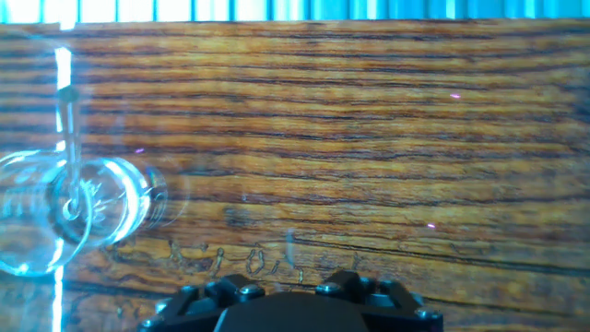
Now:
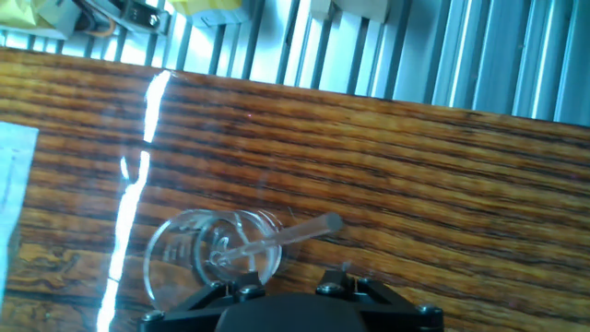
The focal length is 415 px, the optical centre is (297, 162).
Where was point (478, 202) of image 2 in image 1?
[333, 110]
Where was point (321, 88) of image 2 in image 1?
[163, 19]
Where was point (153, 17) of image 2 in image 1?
out of view
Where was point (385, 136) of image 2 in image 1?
[236, 59]
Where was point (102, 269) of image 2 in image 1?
out of view
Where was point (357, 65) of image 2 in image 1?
out of view
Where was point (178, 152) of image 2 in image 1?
[22, 112]
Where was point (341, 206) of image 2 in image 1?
[204, 137]
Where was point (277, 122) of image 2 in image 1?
[123, 61]
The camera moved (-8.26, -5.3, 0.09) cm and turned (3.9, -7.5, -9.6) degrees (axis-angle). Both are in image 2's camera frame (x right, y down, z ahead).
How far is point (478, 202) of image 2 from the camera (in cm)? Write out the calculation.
Match in image 1: (333, 110)
Lens distortion: small
Without the rotation = (333, 110) rotated by (-3.9, 7.5, 9.6) degrees = (394, 149)
Shift in x = 394 − 478 = -84 px
Pixels from centre = 394 − 297 = 97 px
Depth = (focal length × move right − pixels from centre × move ahead) / shift = (415 × (-8.26) − 97 × 0.09) / (-84) = (-3427.9 − 8.73) / (-84) = -3436.63 / (-84) = 40.9 cm
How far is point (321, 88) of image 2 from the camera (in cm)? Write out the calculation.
Match in image 1: (163, 19)
Lens distortion: small
Without the rotation = (163, 19) rotated by (-3.9, 7.5, 9.6) degrees = (245, 39)
Shift in x = 245 − 321 = -76 px
Pixels from centre = 245 − 297 = -52 px
Depth = (focal length × move right − pixels from centre × move ahead) / shift = (415 × (-8.26) − (-52) × 0.09) / (-76) = (-3427.9 − (-4.68)) / (-76) = -3423.22 / (-76) = 45.0 cm
